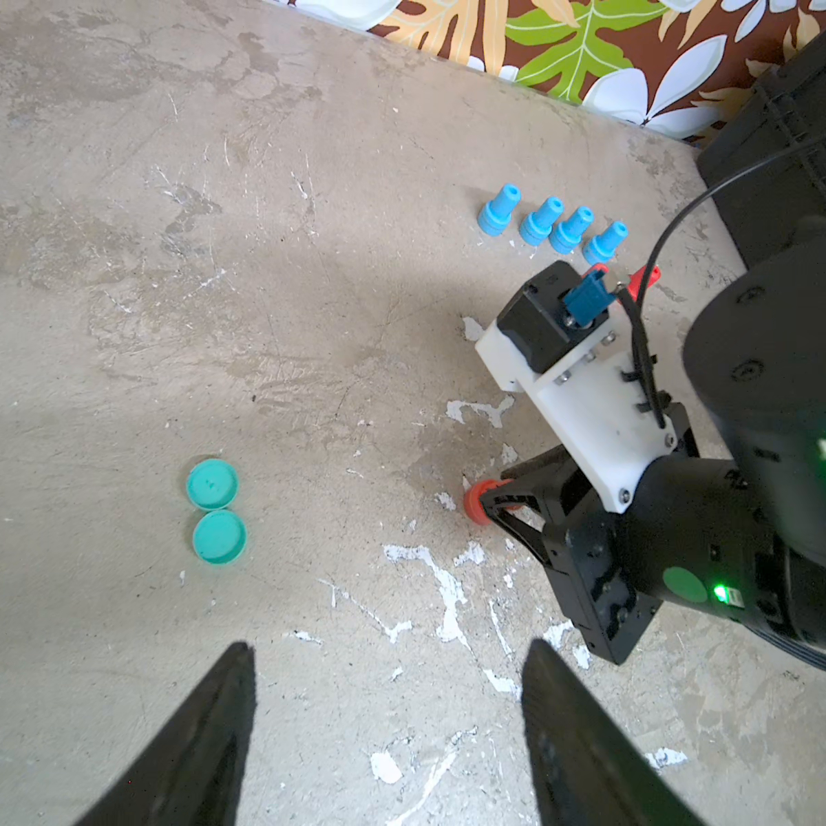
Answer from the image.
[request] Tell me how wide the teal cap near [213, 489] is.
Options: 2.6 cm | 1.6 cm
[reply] 2.6 cm
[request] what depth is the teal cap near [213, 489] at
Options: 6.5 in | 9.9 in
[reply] 9.9 in
